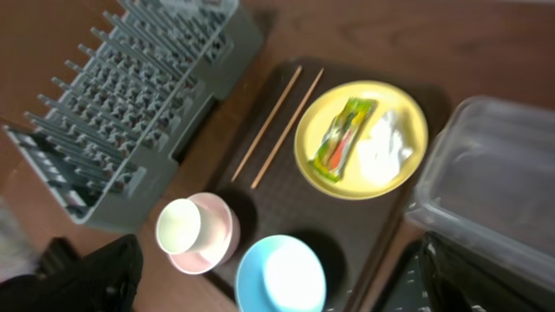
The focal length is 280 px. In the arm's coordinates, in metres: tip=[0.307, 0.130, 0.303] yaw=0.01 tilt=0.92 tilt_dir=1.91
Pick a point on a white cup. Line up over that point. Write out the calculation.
White cup: at (189, 226)
Going straight down, the gripper lands at: (370, 275)
Error right in the picture ≈ -0.224 m
Error up in the picture ≈ 0.061 m
Picture right, in the arm's axes = (cos(yaw), sin(yaw)) = (cos(0.01), sin(0.01)) = (1.000, 0.010)
Picture up, in the arm's axes = (-sin(yaw), cos(yaw)) = (-0.010, 1.000)
Move = error right * picture right + error up * picture up = -0.224 * (1.000, 0.010) + 0.061 * (-0.010, 1.000) = (-0.225, 0.059) m
New position = tip + move = (0.307, 0.130) + (-0.225, 0.059) = (0.082, 0.189) m
Distance to move = sqrt((-0.225)^2 + 0.059^2) = 0.233 m
Lined up to begin with (within 0.02 m)? 0.233 >= 0.02, so no
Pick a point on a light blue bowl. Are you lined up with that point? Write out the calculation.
Light blue bowl: at (280, 281)
Going straight down, the gripper lands at: (370, 275)
Error right in the picture ≈ -0.121 m
Error up in the picture ≈ -0.008 m
Picture right, in the arm's axes = (cos(yaw), sin(yaw)) = (cos(0.01), sin(0.01)) = (1.000, 0.010)
Picture up, in the arm's axes = (-sin(yaw), cos(yaw)) = (-0.010, 1.000)
Move = error right * picture right + error up * picture up = -0.121 * (1.000, 0.010) + (-0.008) * (-0.010, 1.000) = (-0.121, -0.009) m
New position = tip + move = (0.307, 0.130) + (-0.121, -0.009) = (0.186, 0.121) m
Distance to move = sqrt((-0.121)^2 + (-0.009)^2) = 0.121 m
Lined up (within 0.02 m)? 0.121 >= 0.02, so no
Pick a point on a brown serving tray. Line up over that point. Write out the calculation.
Brown serving tray: at (345, 228)
Going straight down, the gripper lands at: (370, 275)
Error right in the picture ≈ -0.025 m
Error up in the picture ≈ 0.060 m
Picture right, in the arm's axes = (cos(yaw), sin(yaw)) = (cos(0.01), sin(0.01)) = (1.000, 0.010)
Picture up, in the arm's axes = (-sin(yaw), cos(yaw)) = (-0.010, 1.000)
Move = error right * picture right + error up * picture up = -0.025 * (1.000, 0.010) + 0.060 * (-0.010, 1.000) = (-0.026, 0.060) m
New position = tip + move = (0.307, 0.130) + (-0.026, 0.060) = (0.281, 0.190) m
Distance to move = sqrt((-0.026)^2 + 0.060^2) = 0.065 m
Lined up to begin with (within 0.02 m)? 0.065 >= 0.02, so no
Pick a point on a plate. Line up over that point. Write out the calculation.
Plate: at (353, 187)
Going straight down, the gripper lands at: (370, 275)
Error right in the picture ≈ -0.009 m
Error up in the picture ≈ 0.115 m
Picture right, in the arm's axes = (cos(yaw), sin(yaw)) = (cos(0.01), sin(0.01)) = (1.000, 0.010)
Picture up, in the arm's axes = (-sin(yaw), cos(yaw)) = (-0.010, 1.000)
Move = error right * picture right + error up * picture up = -0.009 * (1.000, 0.010) + 0.115 * (-0.010, 1.000) = (-0.010, 0.115) m
New position = tip + move = (0.307, 0.130) + (-0.010, 0.115) = (0.297, 0.245) m
Distance to move = sqrt((-0.010)^2 + 0.115^2) = 0.115 m
Lined up to begin with (within 0.02 m)? 0.115 >= 0.02, so no
